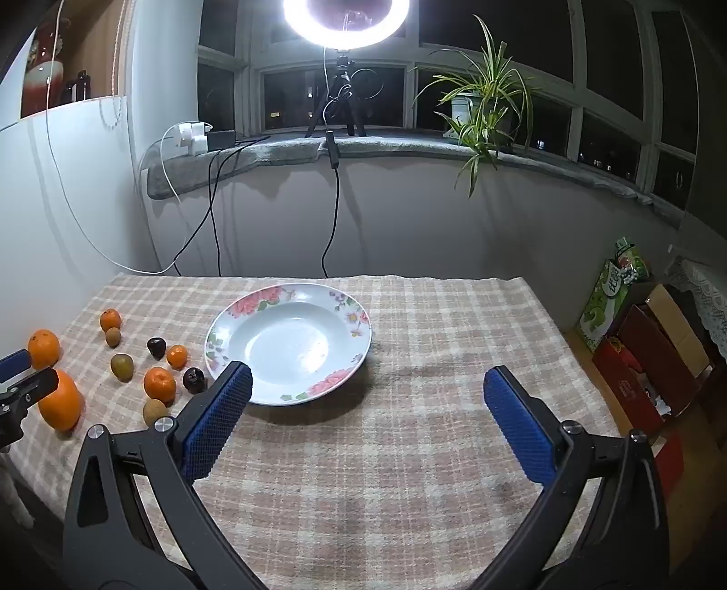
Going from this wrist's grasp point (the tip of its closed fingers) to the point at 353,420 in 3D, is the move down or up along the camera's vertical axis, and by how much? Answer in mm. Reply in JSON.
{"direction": "down", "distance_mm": 82}

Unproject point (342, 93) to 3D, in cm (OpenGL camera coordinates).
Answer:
(-4.6, 38.5, -45.9)

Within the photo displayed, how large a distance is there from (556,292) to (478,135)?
49.5 cm

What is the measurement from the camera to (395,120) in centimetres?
106.9

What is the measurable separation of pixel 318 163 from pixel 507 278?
1.585 ft

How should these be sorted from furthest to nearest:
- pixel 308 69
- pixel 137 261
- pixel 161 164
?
1. pixel 308 69
2. pixel 137 261
3. pixel 161 164

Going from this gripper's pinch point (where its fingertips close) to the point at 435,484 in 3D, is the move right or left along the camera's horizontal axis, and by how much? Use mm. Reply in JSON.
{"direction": "right", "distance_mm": 53}

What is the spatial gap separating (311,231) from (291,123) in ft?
2.91

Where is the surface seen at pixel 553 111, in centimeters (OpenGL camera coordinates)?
(92.3, 86.3, -93.8)

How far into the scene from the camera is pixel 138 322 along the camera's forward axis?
1.053 ft

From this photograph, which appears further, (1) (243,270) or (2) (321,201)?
(1) (243,270)

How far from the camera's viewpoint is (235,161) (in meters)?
0.46

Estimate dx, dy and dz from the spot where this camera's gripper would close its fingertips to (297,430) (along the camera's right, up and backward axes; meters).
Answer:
(-0.060, -0.089, -0.087)

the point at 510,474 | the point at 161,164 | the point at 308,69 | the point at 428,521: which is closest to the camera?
the point at 428,521

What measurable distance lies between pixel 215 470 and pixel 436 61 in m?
1.37

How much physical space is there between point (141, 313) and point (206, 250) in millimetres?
272

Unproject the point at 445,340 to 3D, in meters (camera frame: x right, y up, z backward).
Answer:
(0.094, -0.062, -0.318)

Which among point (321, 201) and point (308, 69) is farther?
point (308, 69)

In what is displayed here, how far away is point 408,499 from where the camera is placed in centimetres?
16.4

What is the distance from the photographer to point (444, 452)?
198 mm

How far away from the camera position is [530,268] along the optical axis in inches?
22.81

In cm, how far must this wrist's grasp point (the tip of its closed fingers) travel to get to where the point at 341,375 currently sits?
12.0

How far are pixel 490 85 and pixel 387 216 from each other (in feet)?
1.07

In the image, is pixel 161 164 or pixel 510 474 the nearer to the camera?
pixel 510 474

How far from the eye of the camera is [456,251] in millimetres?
566

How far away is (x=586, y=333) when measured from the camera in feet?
2.05

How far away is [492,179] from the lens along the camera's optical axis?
47.6cm
